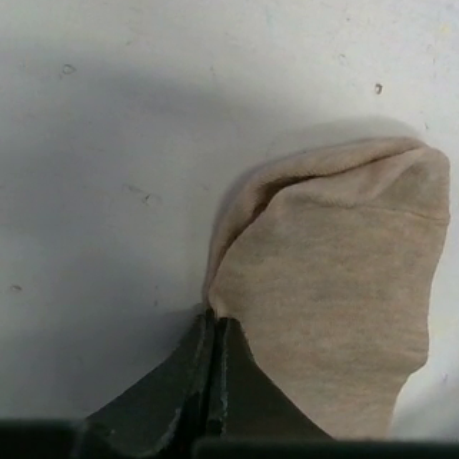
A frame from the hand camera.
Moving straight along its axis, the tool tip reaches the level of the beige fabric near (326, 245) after 1.0 in.
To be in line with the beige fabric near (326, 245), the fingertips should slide 1.2 in right.
